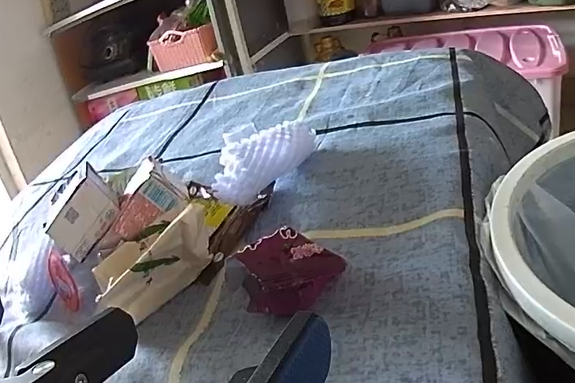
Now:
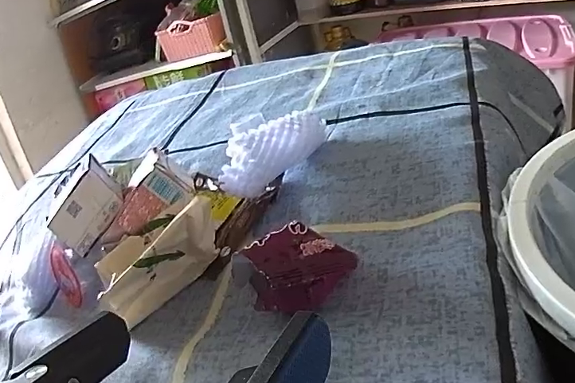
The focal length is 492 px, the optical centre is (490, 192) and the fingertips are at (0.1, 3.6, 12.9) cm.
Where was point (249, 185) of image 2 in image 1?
[241, 193]
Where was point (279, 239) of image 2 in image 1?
[271, 244]
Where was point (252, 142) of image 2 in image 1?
[244, 152]
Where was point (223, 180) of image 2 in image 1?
[216, 188]
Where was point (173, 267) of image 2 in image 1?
[168, 271]
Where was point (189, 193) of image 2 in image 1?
[183, 200]
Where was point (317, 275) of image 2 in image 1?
[306, 278]
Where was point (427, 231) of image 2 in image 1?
[412, 237]
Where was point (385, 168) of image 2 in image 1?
[372, 176]
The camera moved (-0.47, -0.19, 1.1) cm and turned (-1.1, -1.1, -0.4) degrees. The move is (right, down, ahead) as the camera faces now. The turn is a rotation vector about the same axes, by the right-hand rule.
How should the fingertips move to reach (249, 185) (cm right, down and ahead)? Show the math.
Match in image 1: (241, 193)
Lens distortion: too large to triangulate
Estimated depth ≈ 28.4 cm
Right of the camera ≈ -15.2 cm
Down from the camera ≈ -0.4 cm
From the fingertips = (right, down, depth) − fingertips = (-15.2, -0.4, 28.4) − (0.1, 3.6, 12.9) = (-15.3, -4.0, 15.5) cm
Between the fingers? no
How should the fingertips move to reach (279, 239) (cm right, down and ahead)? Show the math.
Match in image 1: (271, 244)
Lens distortion: too large to triangulate
Estimated depth ≈ 21.4 cm
Right of the camera ≈ -9.8 cm
Down from the camera ≈ 2.2 cm
From the fingertips = (right, down, depth) − fingertips = (-9.8, 2.2, 21.4) − (0.1, 3.6, 12.9) = (-9.9, -1.4, 8.5) cm
Between the fingers? no
